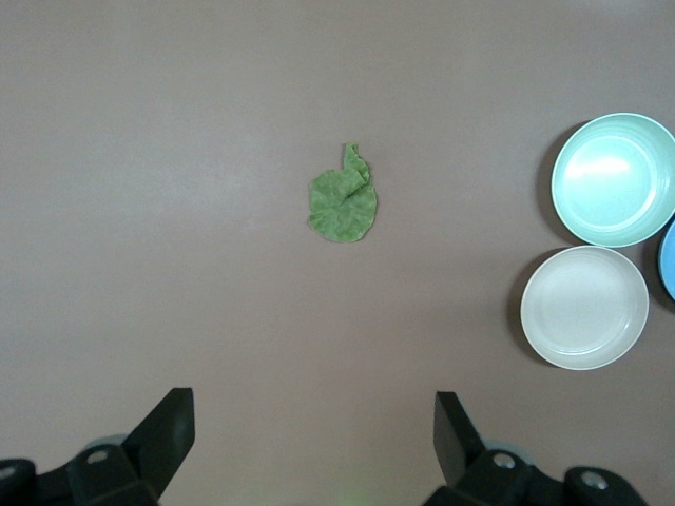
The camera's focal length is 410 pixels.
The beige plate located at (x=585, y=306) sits 64.1 cm from the camera.
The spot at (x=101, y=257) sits 64.9 cm from the camera.
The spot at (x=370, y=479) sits 69.0 cm from the camera.
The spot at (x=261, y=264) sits 64.8 cm from the camera.
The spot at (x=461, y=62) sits 60.9 cm from the camera.
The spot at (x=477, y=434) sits 12.0 cm from the camera.
